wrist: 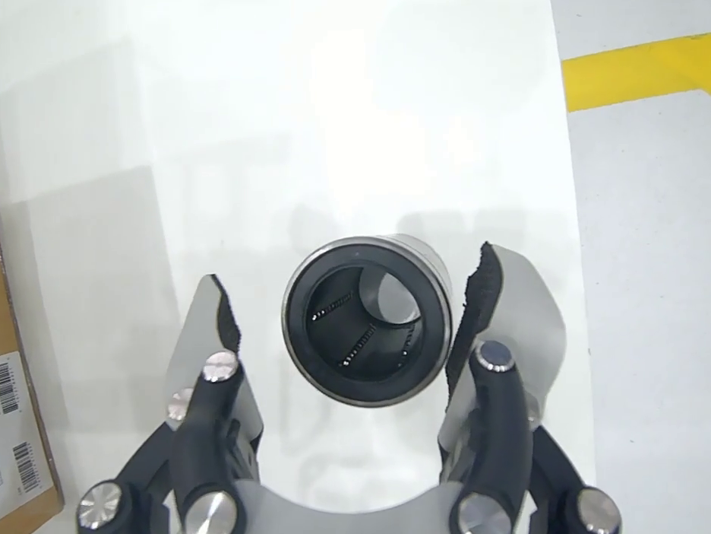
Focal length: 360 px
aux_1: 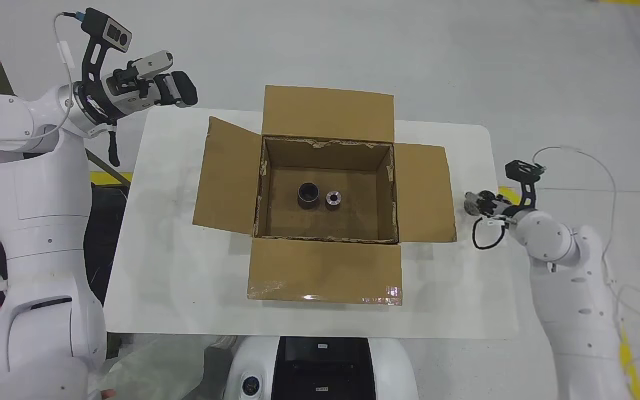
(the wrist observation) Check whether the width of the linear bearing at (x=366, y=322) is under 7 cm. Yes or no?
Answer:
yes
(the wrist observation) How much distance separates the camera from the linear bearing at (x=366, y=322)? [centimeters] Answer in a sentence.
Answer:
It's 15.4 cm away.
